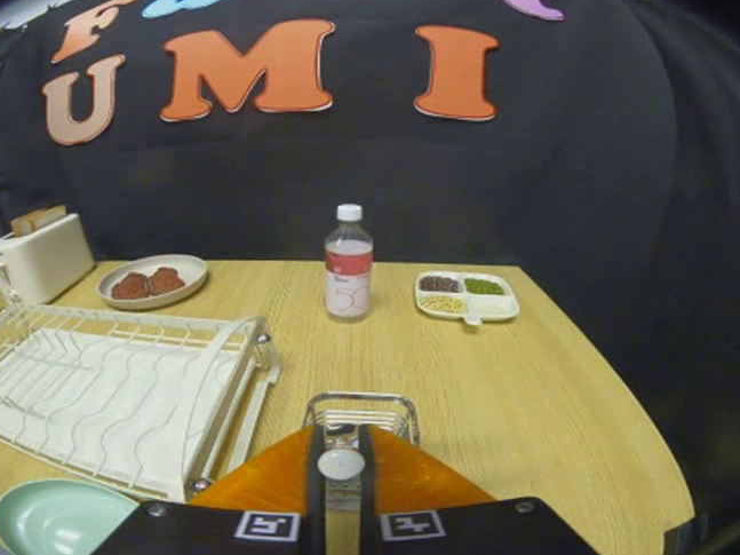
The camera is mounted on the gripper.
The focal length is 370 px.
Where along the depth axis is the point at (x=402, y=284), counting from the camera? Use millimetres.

641 millimetres

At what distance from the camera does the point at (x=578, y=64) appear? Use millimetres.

593 millimetres

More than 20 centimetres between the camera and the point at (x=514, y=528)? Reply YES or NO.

NO

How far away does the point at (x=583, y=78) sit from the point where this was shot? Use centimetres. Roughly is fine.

61 centimetres

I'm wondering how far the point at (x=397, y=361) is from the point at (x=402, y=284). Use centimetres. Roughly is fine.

22 centimetres

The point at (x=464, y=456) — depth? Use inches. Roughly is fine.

12 inches

